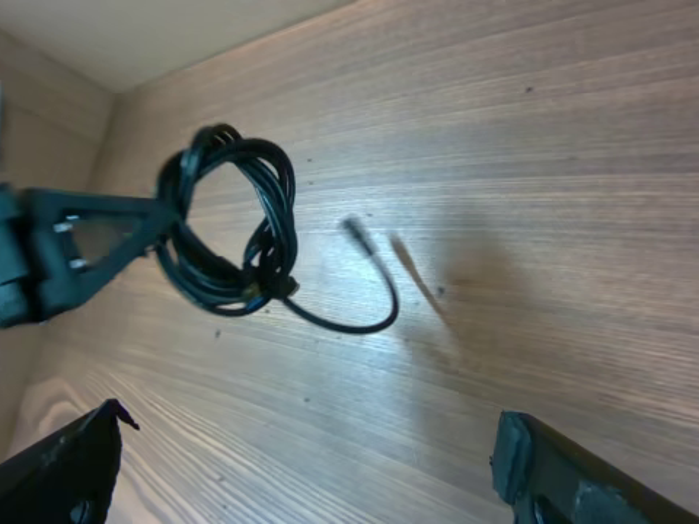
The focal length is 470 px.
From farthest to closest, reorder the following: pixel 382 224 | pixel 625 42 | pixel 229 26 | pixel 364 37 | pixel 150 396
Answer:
pixel 229 26 → pixel 150 396 → pixel 364 37 → pixel 382 224 → pixel 625 42

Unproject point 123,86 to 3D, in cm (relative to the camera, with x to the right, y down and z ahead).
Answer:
(-44.1, -34.2, 88.3)

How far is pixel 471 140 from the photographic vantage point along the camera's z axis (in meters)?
0.405

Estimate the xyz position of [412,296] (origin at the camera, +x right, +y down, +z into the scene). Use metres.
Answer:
(0.052, 0.028, 0.399)

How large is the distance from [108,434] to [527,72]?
1.326ft

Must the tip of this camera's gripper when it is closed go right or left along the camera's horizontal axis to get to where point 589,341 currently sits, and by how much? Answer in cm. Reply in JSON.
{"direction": "right", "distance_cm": 16.1}

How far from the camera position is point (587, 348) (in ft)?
1.029

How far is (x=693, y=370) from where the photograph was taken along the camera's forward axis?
27.9 cm

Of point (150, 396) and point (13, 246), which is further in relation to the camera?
point (150, 396)

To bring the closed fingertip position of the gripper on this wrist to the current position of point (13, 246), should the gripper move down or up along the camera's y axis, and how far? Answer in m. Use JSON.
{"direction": "up", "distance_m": 0.042}

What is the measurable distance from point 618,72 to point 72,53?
855 mm

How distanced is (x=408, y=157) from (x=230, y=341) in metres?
0.275

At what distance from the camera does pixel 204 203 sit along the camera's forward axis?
626mm

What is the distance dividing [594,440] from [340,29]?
1.585ft

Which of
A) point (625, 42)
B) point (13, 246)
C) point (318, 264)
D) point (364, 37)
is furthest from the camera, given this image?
point (364, 37)

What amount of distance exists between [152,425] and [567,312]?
488mm

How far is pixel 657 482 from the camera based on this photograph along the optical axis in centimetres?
27.5

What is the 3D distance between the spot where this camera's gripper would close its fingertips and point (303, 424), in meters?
0.357

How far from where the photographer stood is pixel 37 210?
0.743ft

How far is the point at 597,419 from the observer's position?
299mm

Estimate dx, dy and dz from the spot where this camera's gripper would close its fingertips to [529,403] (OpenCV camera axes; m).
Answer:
(0.127, 0.060, 0.230)

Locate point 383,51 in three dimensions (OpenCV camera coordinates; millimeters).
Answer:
(35, -220, 496)

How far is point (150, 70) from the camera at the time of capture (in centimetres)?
80.4

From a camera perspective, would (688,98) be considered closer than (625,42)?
Yes

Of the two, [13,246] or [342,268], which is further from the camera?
[342,268]

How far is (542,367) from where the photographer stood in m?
0.326

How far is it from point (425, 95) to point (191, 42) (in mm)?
441
